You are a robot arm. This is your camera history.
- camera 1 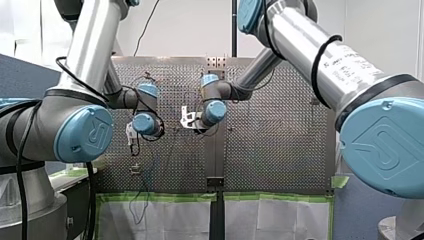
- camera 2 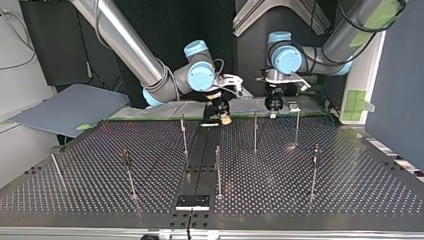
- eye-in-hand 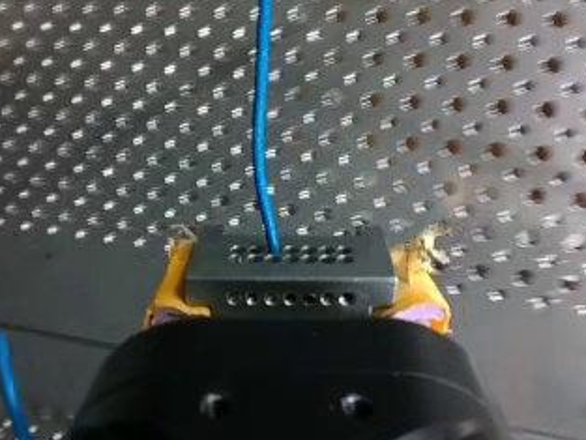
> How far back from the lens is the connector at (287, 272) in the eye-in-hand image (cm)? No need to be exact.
11
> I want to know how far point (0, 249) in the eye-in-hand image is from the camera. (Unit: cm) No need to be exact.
36
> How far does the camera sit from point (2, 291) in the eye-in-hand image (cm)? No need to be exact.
37
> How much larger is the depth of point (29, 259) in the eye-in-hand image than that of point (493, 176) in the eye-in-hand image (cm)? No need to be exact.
8
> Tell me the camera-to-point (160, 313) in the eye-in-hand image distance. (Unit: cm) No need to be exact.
12
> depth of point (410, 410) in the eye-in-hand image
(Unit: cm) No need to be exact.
7
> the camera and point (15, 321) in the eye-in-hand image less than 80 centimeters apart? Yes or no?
yes
